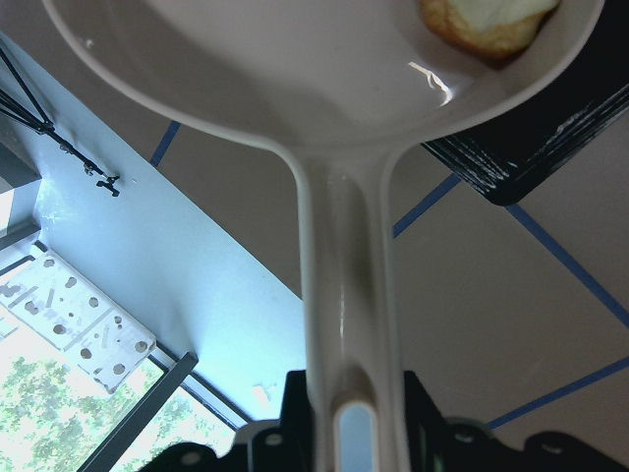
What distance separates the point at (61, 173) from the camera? 1.66 metres
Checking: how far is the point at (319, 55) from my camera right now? 0.20 metres
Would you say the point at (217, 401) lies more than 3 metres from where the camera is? nope
